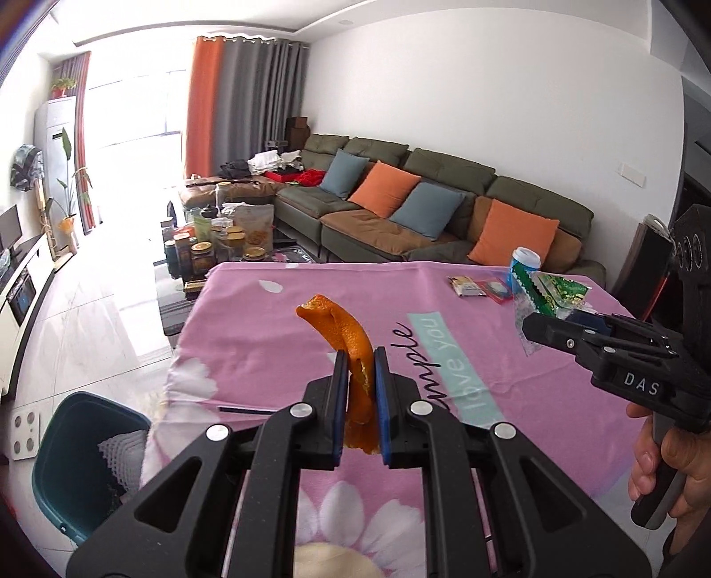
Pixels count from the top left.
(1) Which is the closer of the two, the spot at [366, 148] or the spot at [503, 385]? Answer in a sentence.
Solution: It's the spot at [503, 385].
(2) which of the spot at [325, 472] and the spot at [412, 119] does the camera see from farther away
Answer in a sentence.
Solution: My answer is the spot at [412, 119].
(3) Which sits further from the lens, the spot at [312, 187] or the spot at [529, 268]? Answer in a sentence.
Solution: That would be the spot at [312, 187].
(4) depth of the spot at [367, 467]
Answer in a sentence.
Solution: The spot at [367, 467] sits about 0.180 meters away.
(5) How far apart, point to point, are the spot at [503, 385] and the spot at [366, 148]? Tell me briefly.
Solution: Looks like 2.398 meters.
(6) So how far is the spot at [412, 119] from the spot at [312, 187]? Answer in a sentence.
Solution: That's roughly 1.094 meters.
